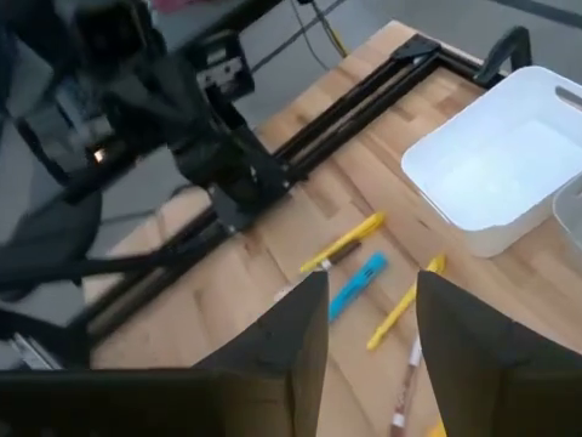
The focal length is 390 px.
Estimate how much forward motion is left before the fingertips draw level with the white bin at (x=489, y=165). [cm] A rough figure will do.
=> 39 cm or so.
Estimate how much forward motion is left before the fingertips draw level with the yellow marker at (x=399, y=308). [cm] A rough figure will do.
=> 28 cm or so.
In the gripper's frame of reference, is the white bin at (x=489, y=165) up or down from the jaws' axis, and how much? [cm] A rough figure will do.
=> The up/down offset of the white bin at (x=489, y=165) from the tool axis, in the end effector's frame, is 5 cm down.
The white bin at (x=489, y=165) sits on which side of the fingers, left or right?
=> I'd say right.
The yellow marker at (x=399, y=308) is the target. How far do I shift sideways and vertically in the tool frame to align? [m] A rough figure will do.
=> It's 0.06 m right and 0.19 m down in the gripper's frame.
